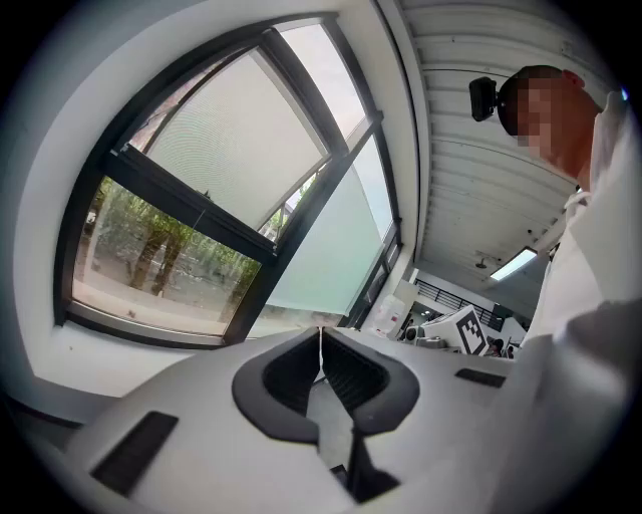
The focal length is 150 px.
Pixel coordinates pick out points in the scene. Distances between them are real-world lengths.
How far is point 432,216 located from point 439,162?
1.06 metres

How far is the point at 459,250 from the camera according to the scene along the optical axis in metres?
2.36

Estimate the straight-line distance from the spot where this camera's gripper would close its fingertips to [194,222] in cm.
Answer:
64.0

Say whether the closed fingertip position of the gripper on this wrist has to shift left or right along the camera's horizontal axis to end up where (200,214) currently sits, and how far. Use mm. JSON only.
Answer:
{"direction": "left", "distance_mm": 463}

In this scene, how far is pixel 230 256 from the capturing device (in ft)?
2.65

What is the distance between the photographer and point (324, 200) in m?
0.90

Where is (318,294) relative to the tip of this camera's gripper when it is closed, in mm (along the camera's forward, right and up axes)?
(1338, -12, -333)

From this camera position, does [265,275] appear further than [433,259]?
No

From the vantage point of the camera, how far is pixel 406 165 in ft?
4.60

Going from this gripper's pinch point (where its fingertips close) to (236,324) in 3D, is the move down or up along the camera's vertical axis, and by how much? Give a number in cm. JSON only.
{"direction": "down", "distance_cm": 36.9}

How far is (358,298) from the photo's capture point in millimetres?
2167

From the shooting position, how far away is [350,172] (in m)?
1.16

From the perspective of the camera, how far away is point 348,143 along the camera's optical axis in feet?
3.13

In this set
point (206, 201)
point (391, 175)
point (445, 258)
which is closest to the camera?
point (206, 201)

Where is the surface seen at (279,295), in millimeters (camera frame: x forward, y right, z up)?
(1053, -285, -293)

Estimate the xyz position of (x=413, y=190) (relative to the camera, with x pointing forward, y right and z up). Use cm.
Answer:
(166.3, 121.0, 82.9)

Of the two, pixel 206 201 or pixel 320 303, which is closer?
pixel 206 201

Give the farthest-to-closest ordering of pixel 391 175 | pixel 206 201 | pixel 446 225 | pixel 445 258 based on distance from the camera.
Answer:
pixel 445 258, pixel 446 225, pixel 391 175, pixel 206 201

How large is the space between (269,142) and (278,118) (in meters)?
0.14

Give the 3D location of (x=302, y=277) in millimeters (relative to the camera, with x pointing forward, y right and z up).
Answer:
(1187, -131, -179)

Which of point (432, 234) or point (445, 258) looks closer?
point (432, 234)

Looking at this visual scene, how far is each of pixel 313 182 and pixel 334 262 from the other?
77.7cm

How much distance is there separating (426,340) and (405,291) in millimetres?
3042

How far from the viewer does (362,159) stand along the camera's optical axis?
1265 mm

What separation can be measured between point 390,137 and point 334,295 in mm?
1803

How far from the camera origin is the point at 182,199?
0.41 metres

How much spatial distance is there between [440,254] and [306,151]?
3.58m
